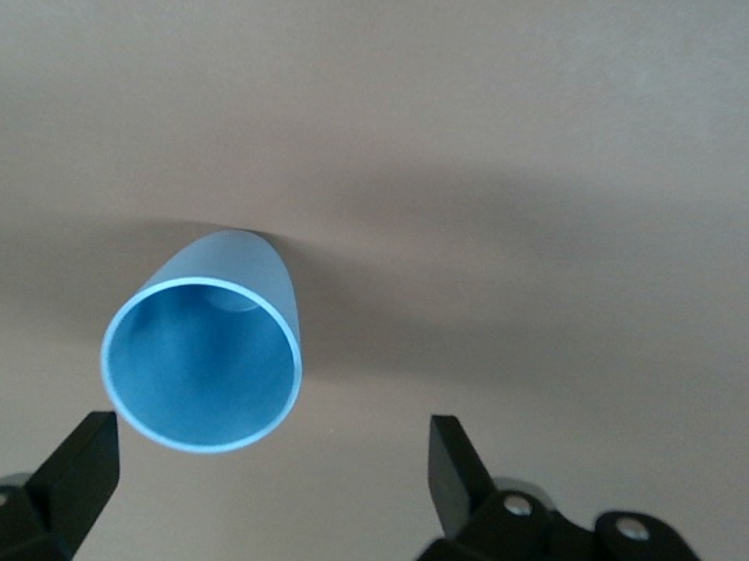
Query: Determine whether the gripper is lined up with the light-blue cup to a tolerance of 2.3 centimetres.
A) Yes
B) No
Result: B) No
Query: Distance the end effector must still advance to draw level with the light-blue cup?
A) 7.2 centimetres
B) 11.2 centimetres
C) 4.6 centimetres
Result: B) 11.2 centimetres
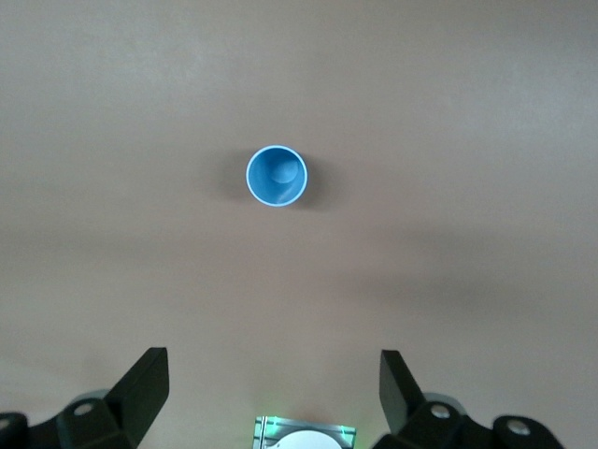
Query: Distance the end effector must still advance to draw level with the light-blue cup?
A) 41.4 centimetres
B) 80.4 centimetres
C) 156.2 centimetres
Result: A) 41.4 centimetres
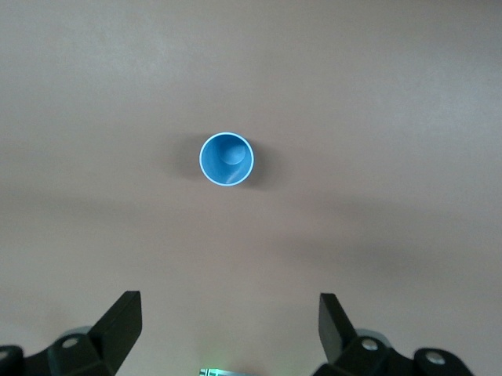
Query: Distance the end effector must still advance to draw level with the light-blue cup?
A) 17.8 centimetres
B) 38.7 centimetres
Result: B) 38.7 centimetres
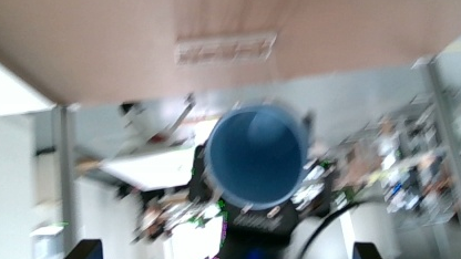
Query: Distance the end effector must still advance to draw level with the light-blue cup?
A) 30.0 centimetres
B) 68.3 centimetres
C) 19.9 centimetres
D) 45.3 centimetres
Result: C) 19.9 centimetres
